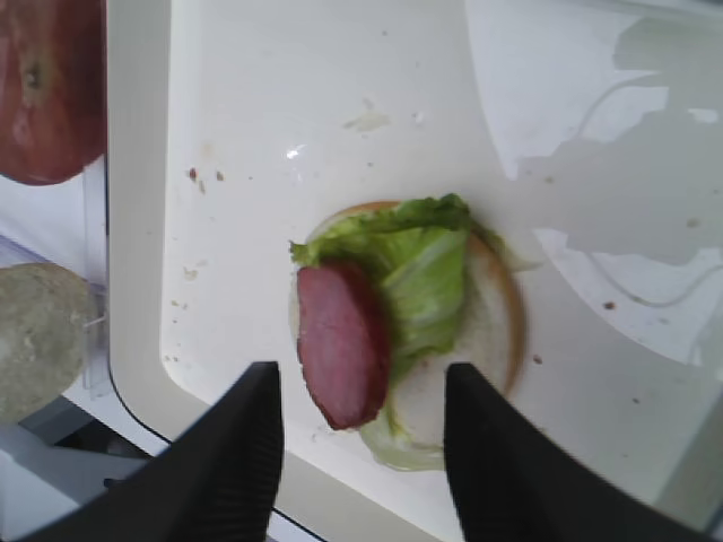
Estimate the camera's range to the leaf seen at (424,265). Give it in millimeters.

about 165 mm

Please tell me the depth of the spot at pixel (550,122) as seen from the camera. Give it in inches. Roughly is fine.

about 7 in

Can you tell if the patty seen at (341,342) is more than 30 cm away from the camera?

no

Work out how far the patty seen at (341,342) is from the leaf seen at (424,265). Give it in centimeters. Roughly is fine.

about 4 cm

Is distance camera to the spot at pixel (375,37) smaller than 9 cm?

no

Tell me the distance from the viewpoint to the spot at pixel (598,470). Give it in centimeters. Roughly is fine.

about 20 cm

